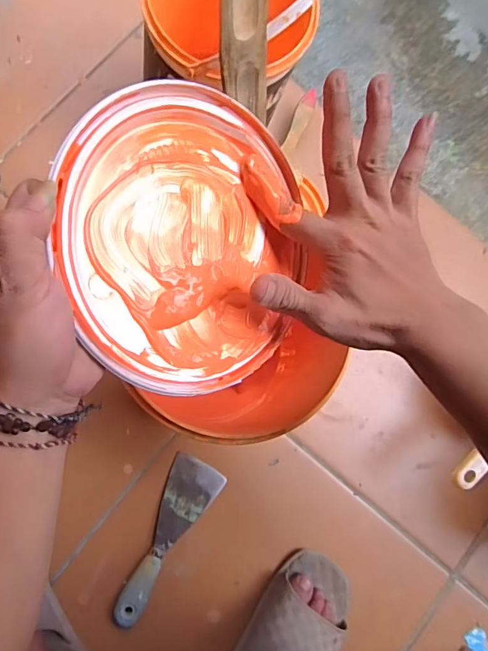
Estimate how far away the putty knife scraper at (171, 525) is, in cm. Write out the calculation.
Opposite edges: (204, 462), (121, 628)
True span ≈ 22.3 cm
Apparent span = √((204 - 121)² + (628 - 462)²) = 186 px
Focal length ≈ 460 px
Distance = focal length · true span / apparent span = 460 · 22.3 / 186 = 55.2 cm
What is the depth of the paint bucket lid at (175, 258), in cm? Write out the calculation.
Opposite edges: (177, 80), (177, 397)
True span ≈ 19.1 cm
Apparent span = 397 - 80 = 317 px
Distance = focal length · true span / apparent span = 460 · 19.1 / 317 = 27.7 cm
